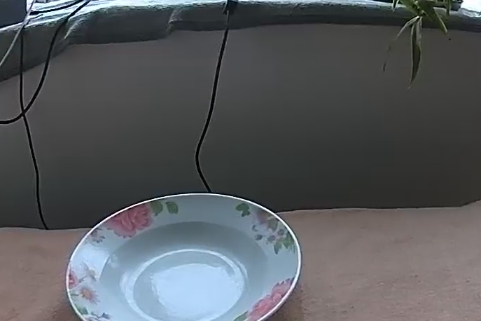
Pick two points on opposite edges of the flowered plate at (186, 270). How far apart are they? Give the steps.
True size ≈ 17.5 cm
Edges: (67, 291), (299, 251)
Size in the image = √((299 - 67)² + (291 - 251)²) = 235 px
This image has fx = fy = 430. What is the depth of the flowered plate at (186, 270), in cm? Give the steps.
Distance = focal length × true size / size in the image = 430 × 17.5 / 235 = 32.0 cm
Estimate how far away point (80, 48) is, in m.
0.443
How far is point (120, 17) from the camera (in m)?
0.435
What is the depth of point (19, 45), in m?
0.431
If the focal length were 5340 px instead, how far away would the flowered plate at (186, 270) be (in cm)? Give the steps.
Distance = focal length × true size / size in the image = 5340 × 17.5 / 235 = 397.7 cm
